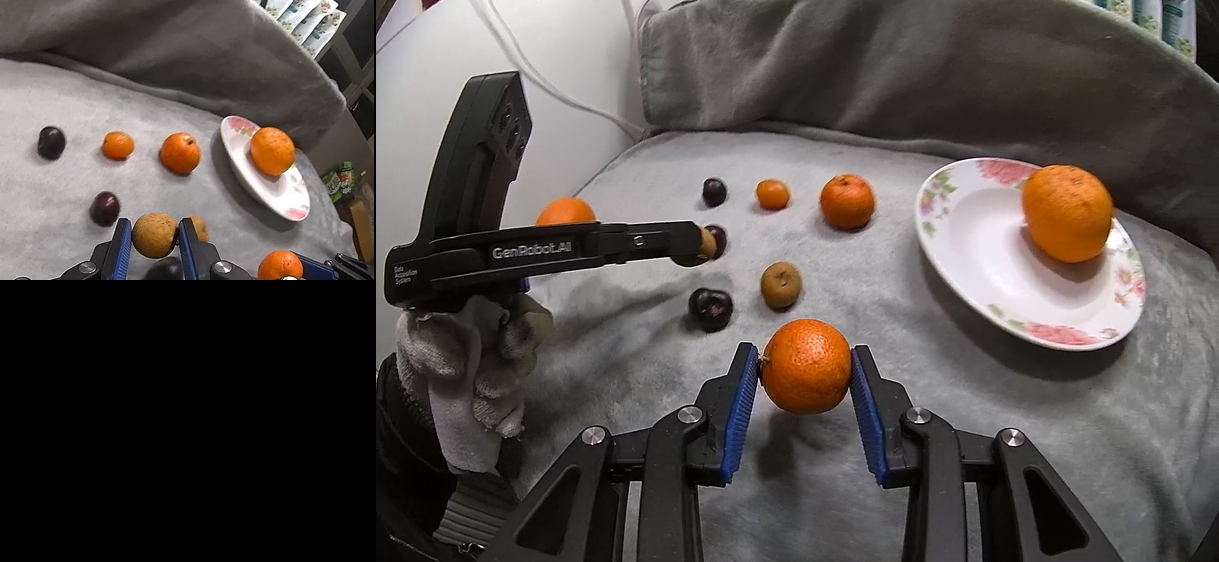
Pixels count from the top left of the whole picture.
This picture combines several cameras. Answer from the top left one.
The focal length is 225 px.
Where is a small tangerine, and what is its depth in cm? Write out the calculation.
Location: (118, 145)
Opposite edges: (103, 141), (133, 150)
Size in pixels = √((133 - 103)² + (150 - 141)²) = 31 px
True size ≈ 2.9 cm
Distance from the camera = focal length · true size / size in pixels = 225 · 2.9 / 31 = 21.0 cm
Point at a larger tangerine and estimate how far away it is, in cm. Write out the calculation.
Location: (180, 153)
Opposite edges: (165, 140), (196, 167)
Size in pixels = √((196 - 165)² + (167 - 140)²) = 41 px
True size ≈ 4.1 cm
Distance from the camera = focal length · true size / size in pixels = 225 · 4.1 / 41 = 22.5 cm
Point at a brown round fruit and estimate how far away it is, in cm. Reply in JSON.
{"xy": [154, 235], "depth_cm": 11.7}
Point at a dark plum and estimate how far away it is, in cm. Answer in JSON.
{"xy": [164, 275], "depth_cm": 13.4}
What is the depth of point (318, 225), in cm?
30.6
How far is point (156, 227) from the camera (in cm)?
11.9
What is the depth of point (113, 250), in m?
0.09
